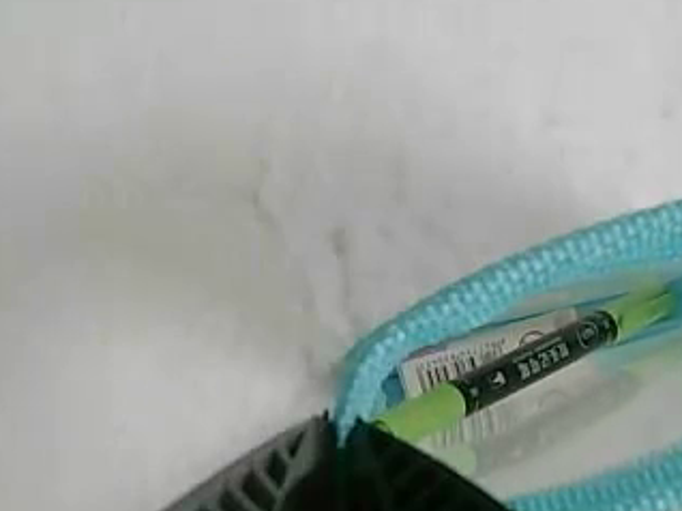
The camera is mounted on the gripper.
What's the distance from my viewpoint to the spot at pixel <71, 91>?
32.6 cm

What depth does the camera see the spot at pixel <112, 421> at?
29.7 cm

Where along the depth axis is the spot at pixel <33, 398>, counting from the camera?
30.0 cm

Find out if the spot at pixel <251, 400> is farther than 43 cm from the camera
No

